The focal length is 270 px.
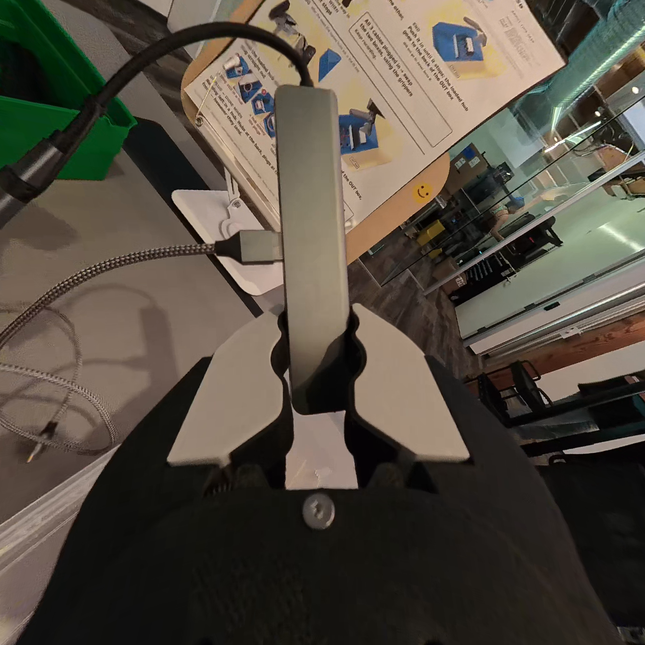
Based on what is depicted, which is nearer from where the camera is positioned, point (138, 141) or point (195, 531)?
point (195, 531)

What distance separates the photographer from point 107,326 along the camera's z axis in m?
0.29

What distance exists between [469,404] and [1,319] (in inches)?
14.33

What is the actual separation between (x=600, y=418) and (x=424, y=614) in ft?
9.22

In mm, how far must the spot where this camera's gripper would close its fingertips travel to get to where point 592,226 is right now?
5272

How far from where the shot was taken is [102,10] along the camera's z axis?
1.94 m

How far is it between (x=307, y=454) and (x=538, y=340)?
4.76m

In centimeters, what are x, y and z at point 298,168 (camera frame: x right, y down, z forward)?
(-1.0, -6.4, 11.2)

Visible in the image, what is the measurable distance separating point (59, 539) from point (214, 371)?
0.25 metres

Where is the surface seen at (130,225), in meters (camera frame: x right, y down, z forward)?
(-0.264, -0.134, 0.373)

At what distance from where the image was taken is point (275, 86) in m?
0.35

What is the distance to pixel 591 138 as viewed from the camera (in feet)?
10.59

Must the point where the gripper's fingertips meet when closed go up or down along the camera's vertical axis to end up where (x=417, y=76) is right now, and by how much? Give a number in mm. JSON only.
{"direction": "up", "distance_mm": 285}

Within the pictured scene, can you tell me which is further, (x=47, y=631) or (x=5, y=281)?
(x=5, y=281)

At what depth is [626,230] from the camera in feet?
10.61

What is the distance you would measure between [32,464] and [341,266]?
11.29 inches

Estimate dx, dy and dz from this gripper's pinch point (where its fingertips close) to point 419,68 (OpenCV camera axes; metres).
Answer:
(0.115, -0.294, 0.175)

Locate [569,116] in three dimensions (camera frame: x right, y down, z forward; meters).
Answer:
(3.549, -2.965, 3.886)

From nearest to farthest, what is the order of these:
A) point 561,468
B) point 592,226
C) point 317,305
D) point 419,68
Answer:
point 317,305, point 419,68, point 561,468, point 592,226

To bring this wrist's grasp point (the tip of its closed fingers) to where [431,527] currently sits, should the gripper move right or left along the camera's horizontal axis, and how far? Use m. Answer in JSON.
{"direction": "right", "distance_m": 0.021}

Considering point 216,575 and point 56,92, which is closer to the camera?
point 216,575

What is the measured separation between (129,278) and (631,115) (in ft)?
13.64

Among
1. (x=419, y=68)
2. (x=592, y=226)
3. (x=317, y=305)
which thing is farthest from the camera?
(x=592, y=226)

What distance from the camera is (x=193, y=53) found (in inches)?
99.70

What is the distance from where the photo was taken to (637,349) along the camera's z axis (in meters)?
2.91

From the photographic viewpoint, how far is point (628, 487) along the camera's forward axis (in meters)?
0.98

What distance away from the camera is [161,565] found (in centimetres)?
4.4
